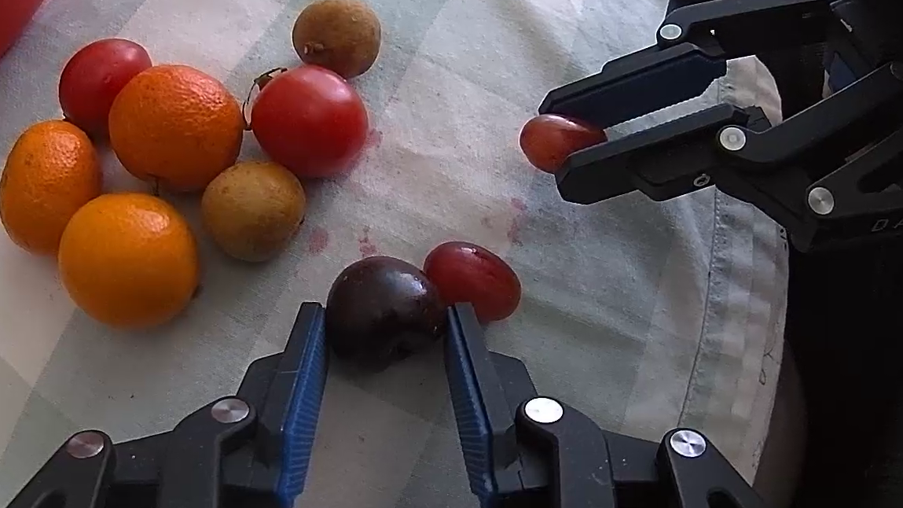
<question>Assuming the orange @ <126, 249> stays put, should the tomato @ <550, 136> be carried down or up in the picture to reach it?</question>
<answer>Down.</answer>
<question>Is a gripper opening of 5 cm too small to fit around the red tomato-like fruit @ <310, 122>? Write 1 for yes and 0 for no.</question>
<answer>0</answer>
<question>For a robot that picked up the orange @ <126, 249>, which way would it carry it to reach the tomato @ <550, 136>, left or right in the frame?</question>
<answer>Right.</answer>
